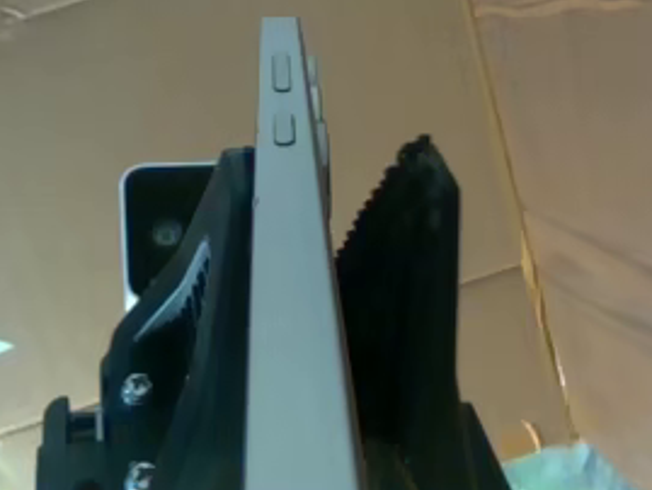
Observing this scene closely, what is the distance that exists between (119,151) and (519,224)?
1.330 feet

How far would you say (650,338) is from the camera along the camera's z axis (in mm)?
611

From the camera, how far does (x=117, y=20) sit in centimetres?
71.2

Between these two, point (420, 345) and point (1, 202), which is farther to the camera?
point (1, 202)

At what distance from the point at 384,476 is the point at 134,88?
2.282 ft

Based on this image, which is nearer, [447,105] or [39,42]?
[39,42]

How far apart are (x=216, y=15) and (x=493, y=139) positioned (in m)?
0.295

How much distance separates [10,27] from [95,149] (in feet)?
0.440

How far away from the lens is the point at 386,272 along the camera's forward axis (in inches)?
4.76

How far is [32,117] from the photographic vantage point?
0.723 m

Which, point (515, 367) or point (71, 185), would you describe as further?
point (515, 367)

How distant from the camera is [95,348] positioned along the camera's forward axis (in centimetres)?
78.7

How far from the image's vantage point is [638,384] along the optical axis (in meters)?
0.659

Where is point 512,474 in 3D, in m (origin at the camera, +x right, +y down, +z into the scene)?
(0.204, 0.252, 0.890)

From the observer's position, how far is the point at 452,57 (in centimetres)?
76.2

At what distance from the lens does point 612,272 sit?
0.641 metres

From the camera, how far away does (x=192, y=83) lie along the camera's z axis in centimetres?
73.6

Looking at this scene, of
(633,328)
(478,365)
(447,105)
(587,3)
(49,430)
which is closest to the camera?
(49,430)

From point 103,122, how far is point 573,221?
0.436 metres

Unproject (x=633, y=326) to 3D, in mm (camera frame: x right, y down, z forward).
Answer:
(240, 63, 633)

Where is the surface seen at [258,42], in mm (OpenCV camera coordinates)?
(-65, -191, 735)

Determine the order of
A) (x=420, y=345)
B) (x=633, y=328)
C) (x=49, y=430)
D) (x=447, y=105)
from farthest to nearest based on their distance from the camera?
(x=447, y=105)
(x=633, y=328)
(x=49, y=430)
(x=420, y=345)

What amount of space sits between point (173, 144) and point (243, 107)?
0.250ft
